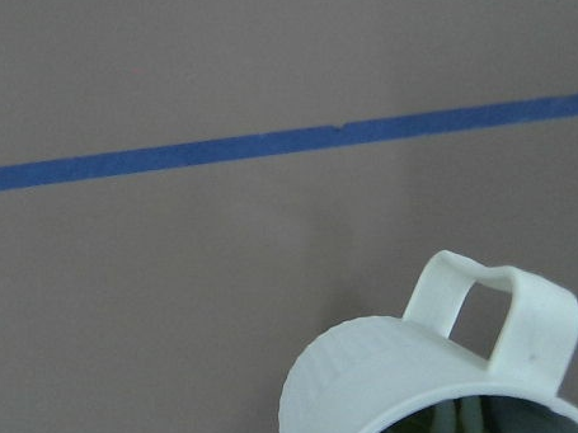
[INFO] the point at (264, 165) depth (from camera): 26 cm
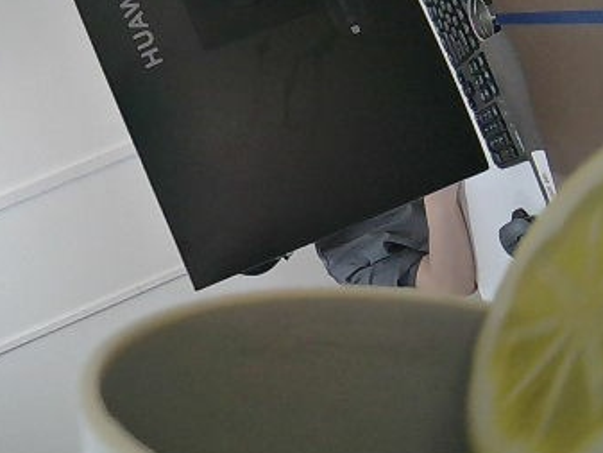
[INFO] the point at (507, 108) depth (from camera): 103 cm
